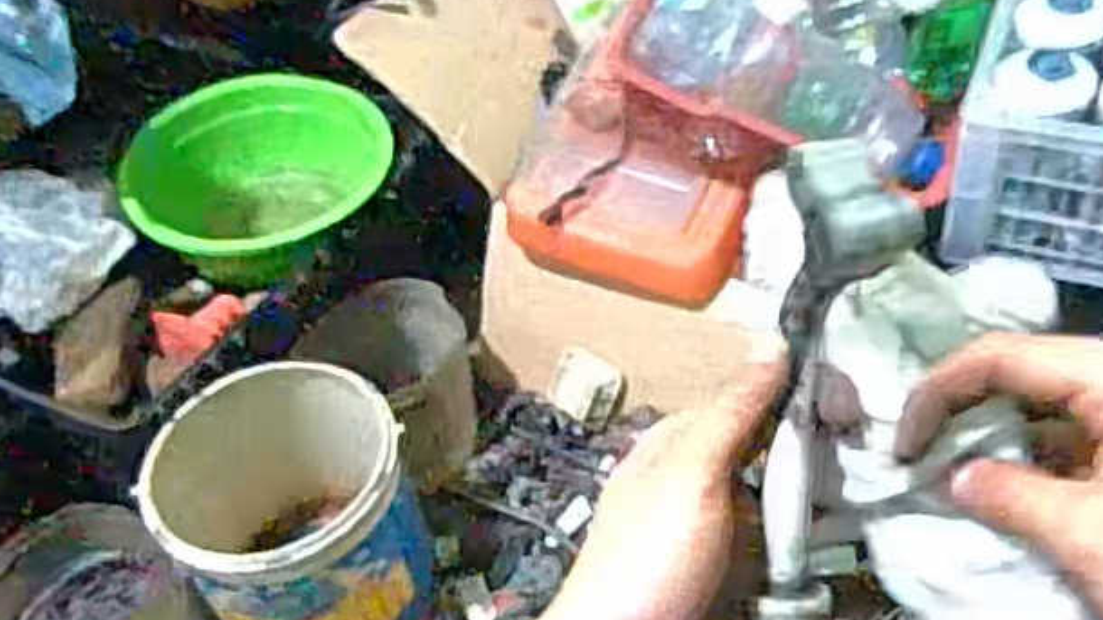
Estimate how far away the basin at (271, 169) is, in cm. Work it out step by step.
Edge pixels: (114, 174), (390, 174)
Physical size ≈ 24.4 cm
Apparent size = 390 − 114 = 276 px
Focal length ≈ 1130 px
Depth = focal length × physical size ÷ apparent size = 1130 × 24.4 ÷ 276 = 99.9 cm
